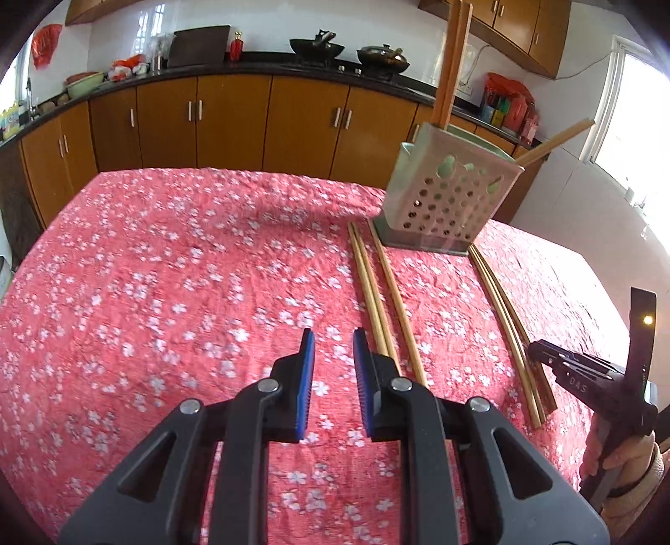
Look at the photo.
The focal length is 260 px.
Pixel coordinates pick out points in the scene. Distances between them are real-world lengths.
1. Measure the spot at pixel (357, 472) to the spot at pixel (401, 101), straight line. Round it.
143 cm
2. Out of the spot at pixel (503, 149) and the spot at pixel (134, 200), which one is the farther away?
The spot at pixel (503, 149)
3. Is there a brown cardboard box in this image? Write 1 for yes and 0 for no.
0
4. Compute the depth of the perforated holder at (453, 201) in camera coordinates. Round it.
25 cm
